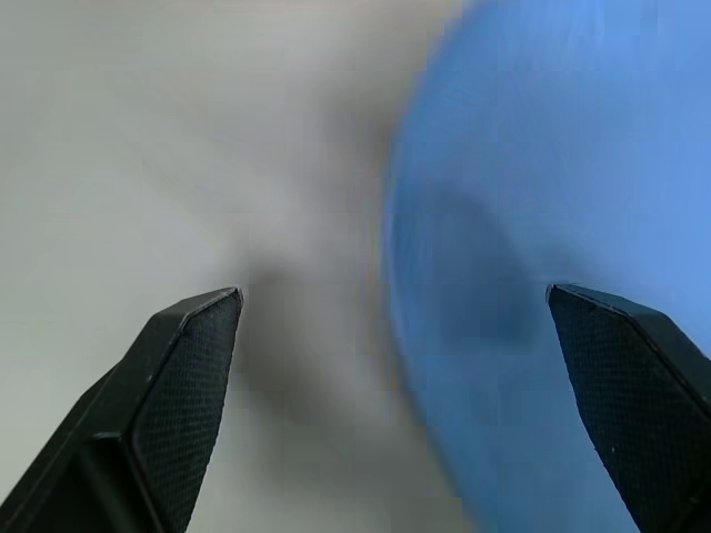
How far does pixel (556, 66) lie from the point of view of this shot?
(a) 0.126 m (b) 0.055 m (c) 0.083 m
a
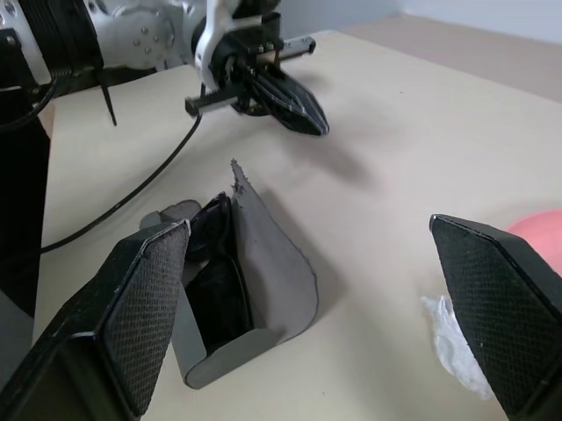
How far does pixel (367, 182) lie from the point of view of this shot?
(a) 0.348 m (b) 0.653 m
a
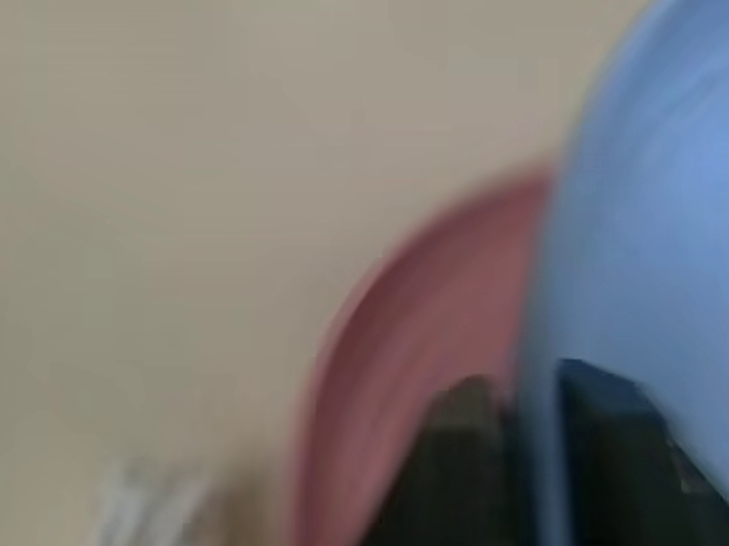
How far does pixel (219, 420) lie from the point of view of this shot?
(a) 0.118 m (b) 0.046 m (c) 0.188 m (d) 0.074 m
c
